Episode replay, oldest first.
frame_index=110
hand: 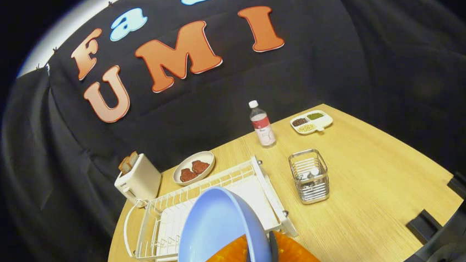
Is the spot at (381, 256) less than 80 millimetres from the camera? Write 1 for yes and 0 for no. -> 0
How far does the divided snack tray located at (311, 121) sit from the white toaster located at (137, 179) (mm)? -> Approximately 696 millimetres
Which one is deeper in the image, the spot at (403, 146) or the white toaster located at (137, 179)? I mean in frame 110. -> The white toaster located at (137, 179)
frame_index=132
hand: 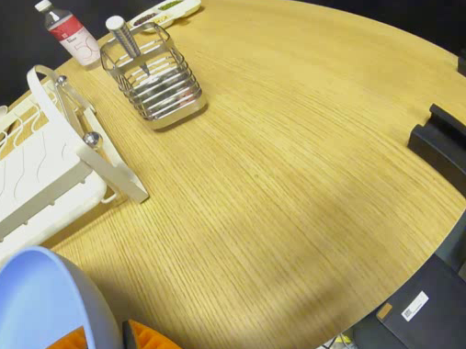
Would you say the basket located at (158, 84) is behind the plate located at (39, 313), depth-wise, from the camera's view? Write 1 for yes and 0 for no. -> 1
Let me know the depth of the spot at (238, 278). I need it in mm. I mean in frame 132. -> Approximately 180 millimetres
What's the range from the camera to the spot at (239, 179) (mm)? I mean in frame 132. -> Approximately 232 millimetres
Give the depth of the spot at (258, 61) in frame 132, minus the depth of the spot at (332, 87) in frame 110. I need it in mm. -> -454 millimetres
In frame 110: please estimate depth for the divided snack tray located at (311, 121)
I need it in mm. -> Approximately 651 millimetres
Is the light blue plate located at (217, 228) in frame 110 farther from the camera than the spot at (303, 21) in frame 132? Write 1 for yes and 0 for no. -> 0
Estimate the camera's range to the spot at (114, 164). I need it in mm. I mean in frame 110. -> Approximately 891 millimetres
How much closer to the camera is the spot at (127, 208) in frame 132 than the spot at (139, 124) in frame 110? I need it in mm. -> 582 millimetres
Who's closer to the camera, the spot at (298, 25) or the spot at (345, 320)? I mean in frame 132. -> The spot at (345, 320)
